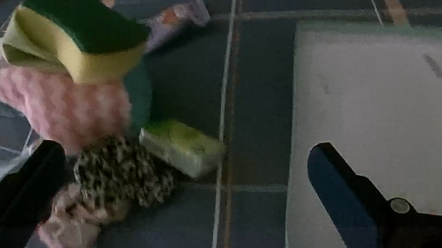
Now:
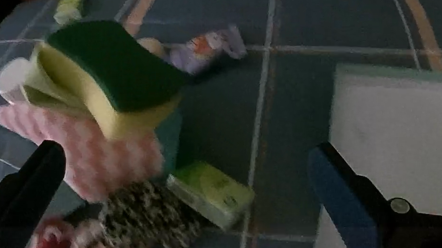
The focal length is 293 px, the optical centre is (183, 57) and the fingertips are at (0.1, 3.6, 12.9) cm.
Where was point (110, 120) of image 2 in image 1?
[79, 64]
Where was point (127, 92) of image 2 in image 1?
[94, 38]
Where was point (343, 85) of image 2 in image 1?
[306, 43]
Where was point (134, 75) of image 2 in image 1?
[102, 27]
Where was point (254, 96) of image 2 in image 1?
[221, 59]
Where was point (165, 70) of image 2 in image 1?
[129, 25]
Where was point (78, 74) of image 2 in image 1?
[51, 29]
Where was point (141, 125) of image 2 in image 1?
[108, 72]
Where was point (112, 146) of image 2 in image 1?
[83, 97]
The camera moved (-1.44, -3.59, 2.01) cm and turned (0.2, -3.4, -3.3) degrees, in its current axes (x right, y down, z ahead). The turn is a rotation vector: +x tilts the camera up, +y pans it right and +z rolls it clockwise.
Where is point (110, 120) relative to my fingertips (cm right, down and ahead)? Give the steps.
In image 1: (79, 64)
Lens distortion: small
With the camera's turn undone = (79, 64) rotated by (-0.2, 3.4, 3.3) degrees = (98, 59)
Disparity in y = 59 - 120 = -61 px
Pixels from centre = 59 - 57 = 2 px
Depth = (focal length * move down - pixels from centre * move ahead) / disparity = (293 * (-3.59) - 2 * 2.01) / (-61) = (-1051.87 - 4.02) / (-61) = -1055.89 / (-61) = 17.3 cm
Right of the camera ~ -4.4 cm
Down from the camera ~ 3.9 cm
Offset = (right, down, depth) - fingertips = (-4.4, 3.9, 17.3) - (0.1, 3.6, 12.9) = (-4.5, 0.3, 4.4) cm
Between the fingers? no
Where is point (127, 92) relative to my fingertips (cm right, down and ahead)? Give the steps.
In image 1: (94, 38)
Lens distortion: small
With the camera's turn undone = (94, 38) rotated by (-0.2, 3.4, 3.3) degrees = (114, 35)
Disparity in y = 35 - 92 = -57 px
Pixels from centre = 35 - 57 = -22 px
Depth = (focal length * move down - pixels from centre * move ahead) / disparity = (293 * (-3.59) - (-22) * 2.01) / (-57) = (-1051.87 - (-44.22)) / (-57) = -1007.65 / (-57) = 17.7 cm
Right of the camera = (x - centre x) * depth / focal length = (127 - 183) * 17.7 / 293 = -3.4 cm
Down from the camera = (y - centre y) * depth / focal length = (92 - 57) * 17.7 / 293 = 2.1 cm
Offset = (right, down, depth) - fingertips = (-3.4, 2.1, 17.7) - (0.1, 3.6, 12.9) = (-3.5, -1.5, 4.8) cm
Between the fingers? no
